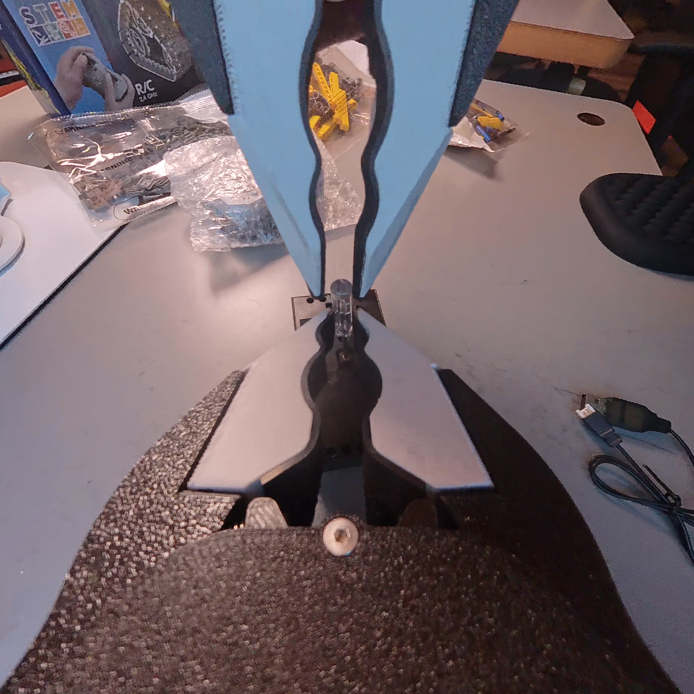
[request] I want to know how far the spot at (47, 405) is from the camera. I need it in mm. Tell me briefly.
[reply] Relative to the camera, the spot at (47, 405) sits at a depth of 175 mm.
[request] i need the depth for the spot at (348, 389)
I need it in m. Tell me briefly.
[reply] Along the camera's viewing axis, the spot at (348, 389) is 0.170 m out.
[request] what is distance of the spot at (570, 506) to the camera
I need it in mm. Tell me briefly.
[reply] From the lens, the spot at (570, 506) is about 60 mm away.
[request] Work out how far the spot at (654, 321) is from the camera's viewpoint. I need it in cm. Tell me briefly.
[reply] Measured from the camera, the spot at (654, 321) is 23.0 cm away.
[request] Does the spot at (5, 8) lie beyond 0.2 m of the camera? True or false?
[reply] True.
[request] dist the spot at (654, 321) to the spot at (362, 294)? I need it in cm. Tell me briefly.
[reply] The spot at (654, 321) and the spot at (362, 294) sit about 25.1 cm from each other.
